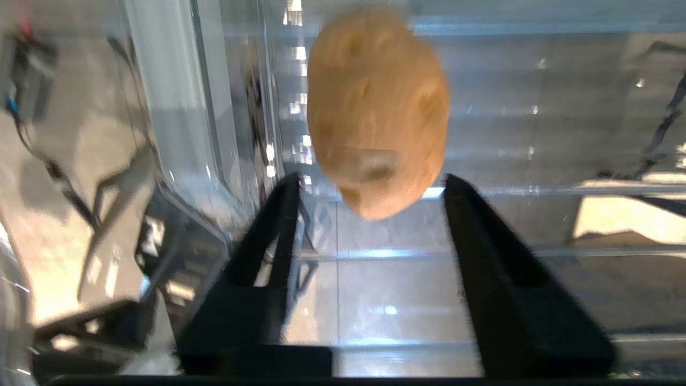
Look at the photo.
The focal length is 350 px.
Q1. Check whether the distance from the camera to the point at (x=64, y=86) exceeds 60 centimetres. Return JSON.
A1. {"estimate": true}

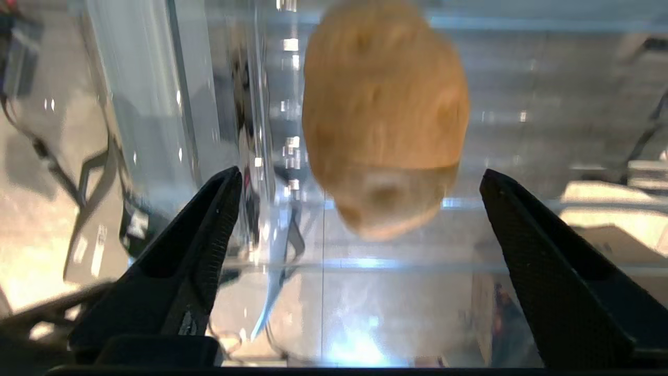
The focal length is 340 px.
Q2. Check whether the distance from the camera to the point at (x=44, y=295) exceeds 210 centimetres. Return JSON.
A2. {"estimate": false}

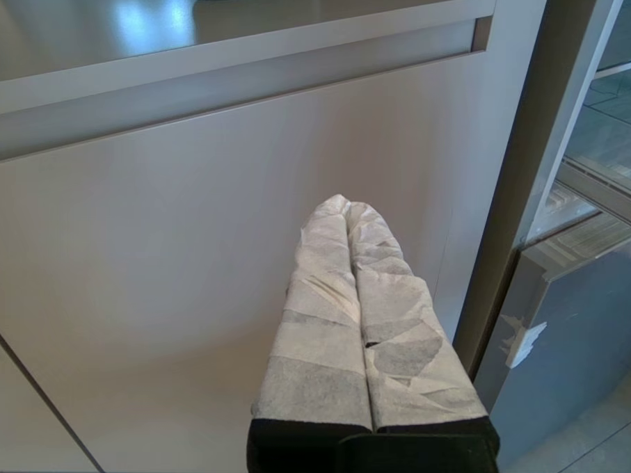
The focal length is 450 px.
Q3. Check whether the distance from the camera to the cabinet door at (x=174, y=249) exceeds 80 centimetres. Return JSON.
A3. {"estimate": false}

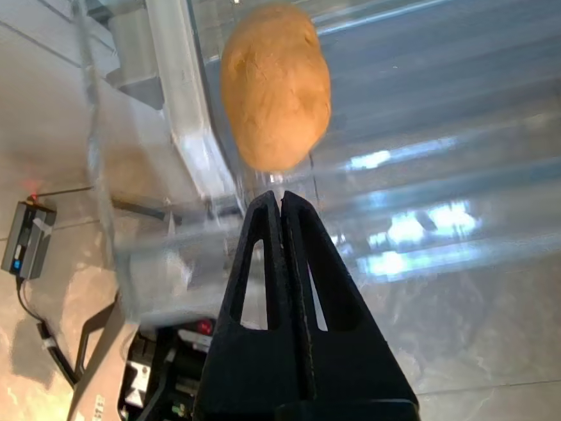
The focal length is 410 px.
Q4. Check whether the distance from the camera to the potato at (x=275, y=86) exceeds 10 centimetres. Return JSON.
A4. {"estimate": true}

